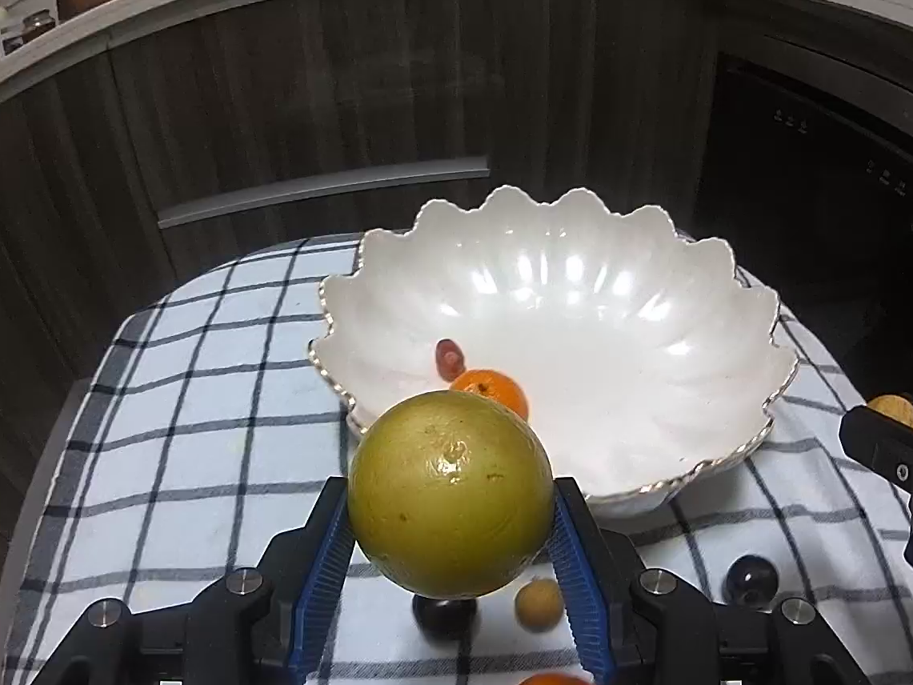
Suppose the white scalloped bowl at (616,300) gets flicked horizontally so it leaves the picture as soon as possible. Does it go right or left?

Right

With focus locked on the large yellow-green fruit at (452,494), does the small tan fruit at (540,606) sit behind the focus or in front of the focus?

Behind the focus

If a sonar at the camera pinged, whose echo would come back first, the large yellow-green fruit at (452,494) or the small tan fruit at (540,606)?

The large yellow-green fruit

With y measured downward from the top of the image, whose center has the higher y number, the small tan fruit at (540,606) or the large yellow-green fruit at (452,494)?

The small tan fruit

